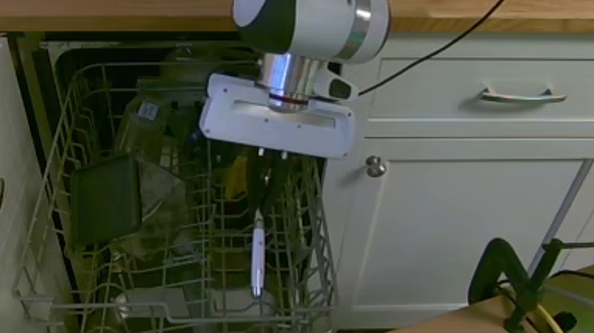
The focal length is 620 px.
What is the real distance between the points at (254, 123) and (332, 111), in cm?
10.2
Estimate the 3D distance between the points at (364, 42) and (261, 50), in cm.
11.4
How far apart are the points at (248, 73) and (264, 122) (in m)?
0.064
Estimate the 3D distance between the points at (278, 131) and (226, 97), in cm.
8.1
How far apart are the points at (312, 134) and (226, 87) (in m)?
0.130
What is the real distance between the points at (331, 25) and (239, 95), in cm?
17.2
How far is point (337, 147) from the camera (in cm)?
80.1
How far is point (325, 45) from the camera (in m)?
0.657
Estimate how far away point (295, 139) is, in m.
0.790
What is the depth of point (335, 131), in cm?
79.7
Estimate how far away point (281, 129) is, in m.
0.785
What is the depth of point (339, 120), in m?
0.795
